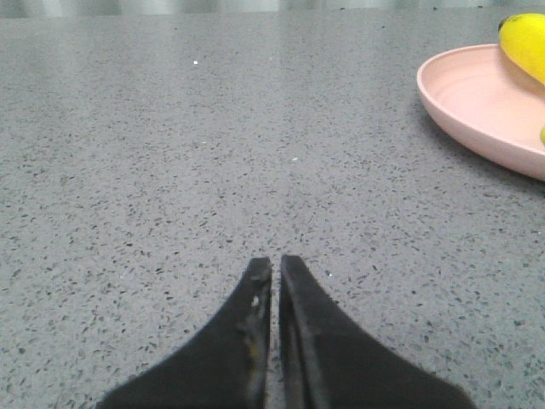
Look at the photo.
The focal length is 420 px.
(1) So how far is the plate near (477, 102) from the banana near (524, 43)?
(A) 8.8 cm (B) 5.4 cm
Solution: B
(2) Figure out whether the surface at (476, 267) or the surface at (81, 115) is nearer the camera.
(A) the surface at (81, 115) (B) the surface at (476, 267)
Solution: B
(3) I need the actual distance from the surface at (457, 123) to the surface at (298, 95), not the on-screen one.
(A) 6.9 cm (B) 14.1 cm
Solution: B
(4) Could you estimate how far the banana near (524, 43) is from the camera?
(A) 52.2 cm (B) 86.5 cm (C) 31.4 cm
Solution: C
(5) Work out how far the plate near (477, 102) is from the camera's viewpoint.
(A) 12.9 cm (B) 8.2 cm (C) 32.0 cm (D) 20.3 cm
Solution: C
